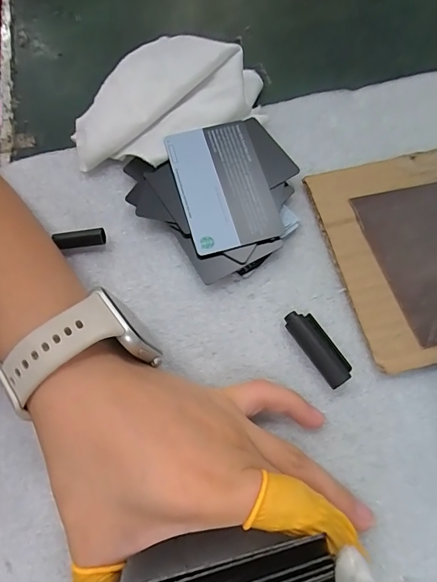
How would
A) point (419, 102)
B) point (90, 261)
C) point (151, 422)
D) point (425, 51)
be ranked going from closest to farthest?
point (151, 422) → point (90, 261) → point (419, 102) → point (425, 51)

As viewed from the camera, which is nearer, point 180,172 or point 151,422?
point 151,422

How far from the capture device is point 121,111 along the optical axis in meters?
0.262

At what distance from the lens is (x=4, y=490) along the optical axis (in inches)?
7.71

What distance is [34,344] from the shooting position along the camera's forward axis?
16.2 centimetres

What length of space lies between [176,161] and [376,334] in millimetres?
155

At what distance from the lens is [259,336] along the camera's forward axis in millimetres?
223

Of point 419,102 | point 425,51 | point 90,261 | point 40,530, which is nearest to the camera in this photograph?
point 40,530

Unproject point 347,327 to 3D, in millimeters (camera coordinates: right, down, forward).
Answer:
(72, 20, 225)

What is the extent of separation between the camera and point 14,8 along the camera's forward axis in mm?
315

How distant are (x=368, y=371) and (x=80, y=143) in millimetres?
223

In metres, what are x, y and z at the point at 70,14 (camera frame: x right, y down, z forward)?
(-0.114, -0.213, 0.308)

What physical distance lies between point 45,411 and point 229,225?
0.455 feet

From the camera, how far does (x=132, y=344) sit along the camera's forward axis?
0.175 meters

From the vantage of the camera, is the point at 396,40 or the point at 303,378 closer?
the point at 303,378

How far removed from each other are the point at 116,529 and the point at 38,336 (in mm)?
80

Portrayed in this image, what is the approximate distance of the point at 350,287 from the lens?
0.753 feet

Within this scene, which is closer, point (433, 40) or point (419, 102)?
point (419, 102)

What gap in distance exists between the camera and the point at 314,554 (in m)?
0.140

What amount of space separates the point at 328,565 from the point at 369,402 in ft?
0.296

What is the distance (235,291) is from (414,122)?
0.179m

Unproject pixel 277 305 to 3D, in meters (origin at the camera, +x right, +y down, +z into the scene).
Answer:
(0.033, 0.008, 0.228)

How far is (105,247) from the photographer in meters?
0.240
